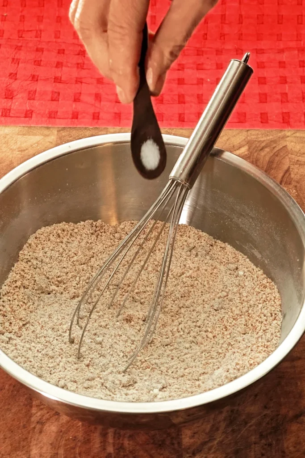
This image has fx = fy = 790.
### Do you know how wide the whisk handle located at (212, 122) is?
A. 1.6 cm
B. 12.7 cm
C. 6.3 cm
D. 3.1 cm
A.

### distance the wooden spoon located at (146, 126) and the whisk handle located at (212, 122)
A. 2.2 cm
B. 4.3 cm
B.

